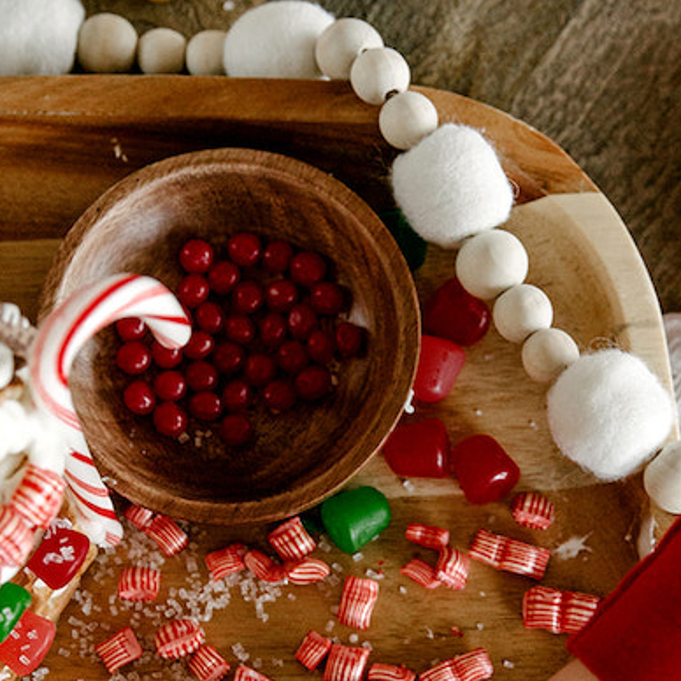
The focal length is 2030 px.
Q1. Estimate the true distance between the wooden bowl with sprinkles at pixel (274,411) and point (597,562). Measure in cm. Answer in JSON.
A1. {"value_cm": 10.0}

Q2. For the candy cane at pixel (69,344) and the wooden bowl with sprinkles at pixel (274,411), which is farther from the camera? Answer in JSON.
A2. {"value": "wooden bowl with sprinkles"}

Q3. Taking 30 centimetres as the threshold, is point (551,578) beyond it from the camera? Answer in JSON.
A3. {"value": true}

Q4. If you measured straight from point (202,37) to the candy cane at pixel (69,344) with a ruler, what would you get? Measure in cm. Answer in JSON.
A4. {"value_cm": 16.7}

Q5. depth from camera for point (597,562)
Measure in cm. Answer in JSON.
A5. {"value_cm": 57.0}

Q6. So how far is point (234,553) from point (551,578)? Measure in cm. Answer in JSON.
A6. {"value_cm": 8.9}

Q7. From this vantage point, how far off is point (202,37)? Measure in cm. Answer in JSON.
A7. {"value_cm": 60.3}

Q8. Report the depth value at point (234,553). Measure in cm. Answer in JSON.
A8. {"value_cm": 56.4}

